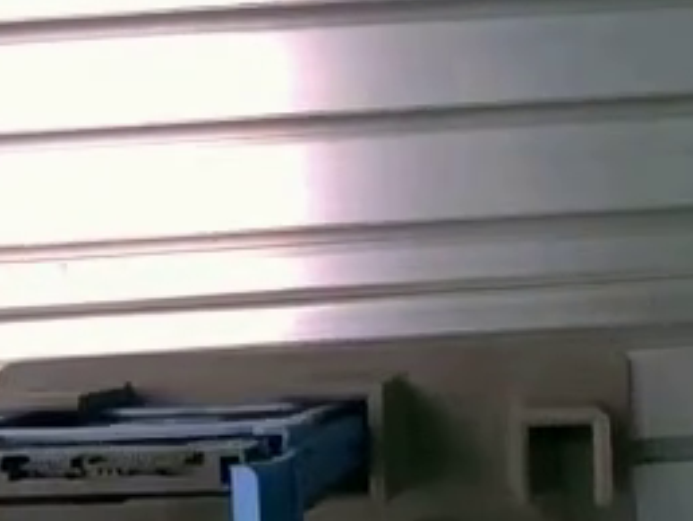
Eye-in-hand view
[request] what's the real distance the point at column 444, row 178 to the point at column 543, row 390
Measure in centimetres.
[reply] 8.1 centimeters
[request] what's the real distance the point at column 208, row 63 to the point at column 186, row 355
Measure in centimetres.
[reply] 10.2 centimeters
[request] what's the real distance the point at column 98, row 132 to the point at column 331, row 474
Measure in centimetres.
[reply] 17.0 centimeters
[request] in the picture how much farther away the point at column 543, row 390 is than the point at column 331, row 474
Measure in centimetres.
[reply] 7.4 centimeters
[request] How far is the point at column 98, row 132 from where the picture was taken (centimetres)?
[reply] 39.4 centimeters
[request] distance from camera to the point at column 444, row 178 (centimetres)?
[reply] 37.1 centimeters
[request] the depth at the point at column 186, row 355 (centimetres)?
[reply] 37.9 centimeters
